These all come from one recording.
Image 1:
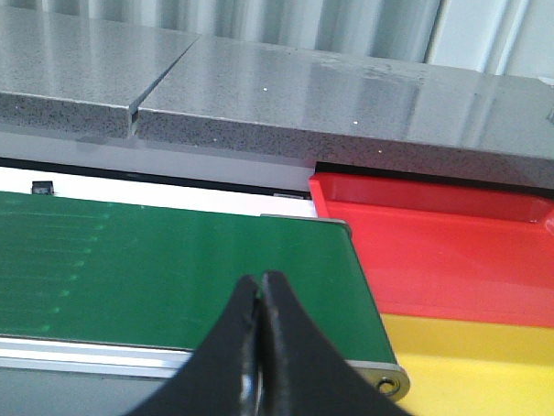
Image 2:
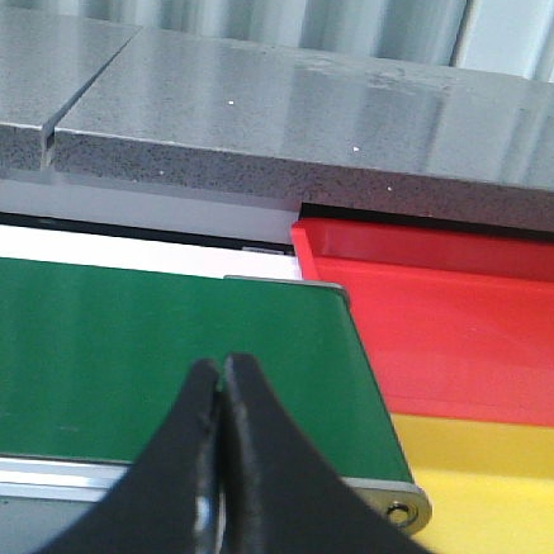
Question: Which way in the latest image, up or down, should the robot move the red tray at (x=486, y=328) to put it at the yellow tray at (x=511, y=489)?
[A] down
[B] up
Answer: A

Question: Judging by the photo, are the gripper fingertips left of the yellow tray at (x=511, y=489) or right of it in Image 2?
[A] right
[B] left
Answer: B

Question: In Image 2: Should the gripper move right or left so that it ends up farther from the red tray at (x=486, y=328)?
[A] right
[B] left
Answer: B

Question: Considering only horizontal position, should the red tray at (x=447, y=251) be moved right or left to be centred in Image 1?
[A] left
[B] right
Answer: A

